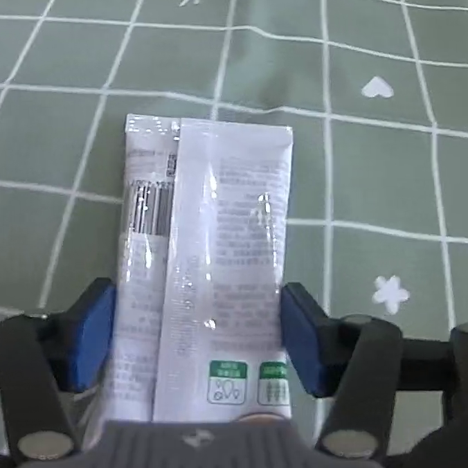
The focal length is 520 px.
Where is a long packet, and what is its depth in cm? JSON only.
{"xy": [220, 361], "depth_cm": 13.4}
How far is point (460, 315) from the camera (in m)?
0.164
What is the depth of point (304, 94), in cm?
21.8
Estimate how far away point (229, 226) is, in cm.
15.3
